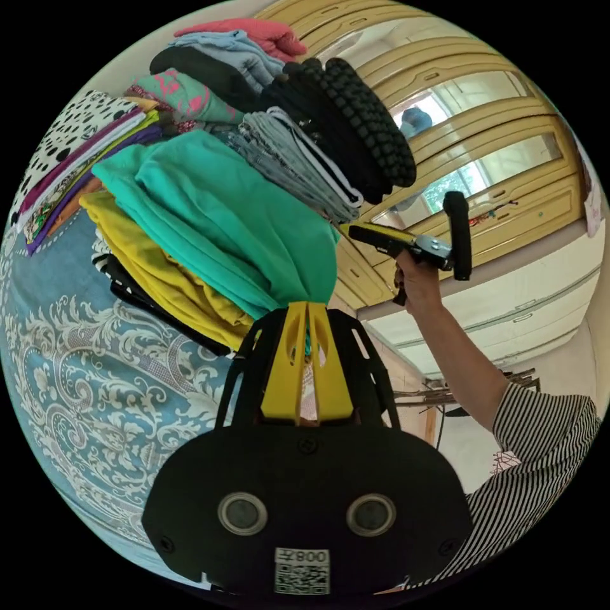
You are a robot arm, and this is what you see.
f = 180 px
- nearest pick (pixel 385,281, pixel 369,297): pixel 385,281
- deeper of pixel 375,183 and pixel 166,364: pixel 375,183
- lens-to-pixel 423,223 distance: 44 inches
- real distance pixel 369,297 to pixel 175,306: 80 inches
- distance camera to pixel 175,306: 9 inches
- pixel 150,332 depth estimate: 11 inches
